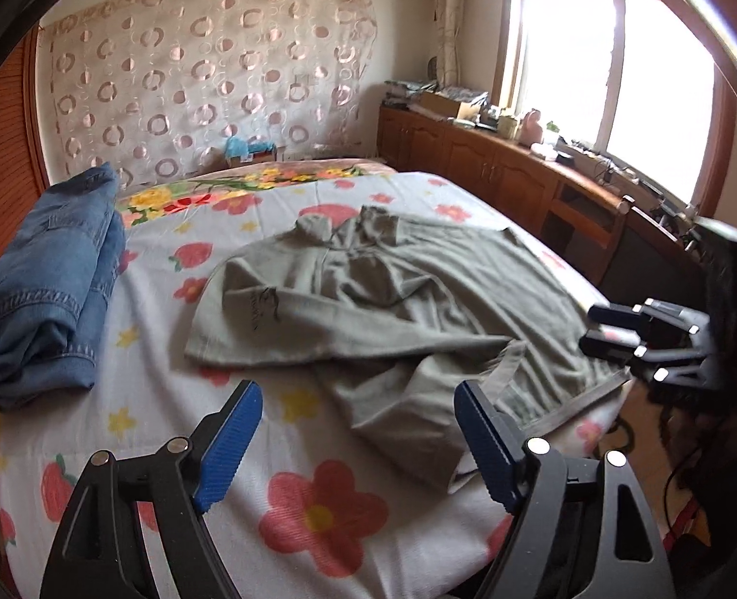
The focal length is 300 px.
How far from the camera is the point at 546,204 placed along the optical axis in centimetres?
104.6

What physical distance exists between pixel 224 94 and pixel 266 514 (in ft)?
6.286

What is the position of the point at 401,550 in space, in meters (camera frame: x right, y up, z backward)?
(0.017, -0.120, -0.106)

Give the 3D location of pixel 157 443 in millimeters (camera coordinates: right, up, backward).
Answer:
(-120, -82, -126)

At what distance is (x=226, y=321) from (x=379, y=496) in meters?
0.152

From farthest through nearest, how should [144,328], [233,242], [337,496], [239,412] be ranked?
[233,242]
[144,328]
[337,496]
[239,412]

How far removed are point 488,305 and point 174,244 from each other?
31.1cm

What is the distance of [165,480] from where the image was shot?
0.165 feet

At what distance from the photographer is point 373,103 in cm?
173.8

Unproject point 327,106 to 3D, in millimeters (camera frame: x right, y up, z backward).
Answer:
(-246, 1240, -1628)

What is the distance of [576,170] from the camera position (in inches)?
42.06

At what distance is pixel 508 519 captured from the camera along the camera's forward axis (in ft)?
0.382

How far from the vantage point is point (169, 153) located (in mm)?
1335

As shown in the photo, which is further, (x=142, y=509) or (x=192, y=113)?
(x=192, y=113)

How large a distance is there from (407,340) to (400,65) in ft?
7.164

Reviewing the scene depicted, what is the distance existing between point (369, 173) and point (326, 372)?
3.846ft

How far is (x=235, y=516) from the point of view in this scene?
0.107 meters

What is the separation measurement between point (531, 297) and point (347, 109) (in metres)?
1.925

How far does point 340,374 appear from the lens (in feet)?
0.586

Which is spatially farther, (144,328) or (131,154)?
(131,154)

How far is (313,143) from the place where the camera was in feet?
5.748

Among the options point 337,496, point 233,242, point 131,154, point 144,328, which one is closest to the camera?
point 337,496

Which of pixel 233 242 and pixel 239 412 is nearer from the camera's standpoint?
pixel 239 412
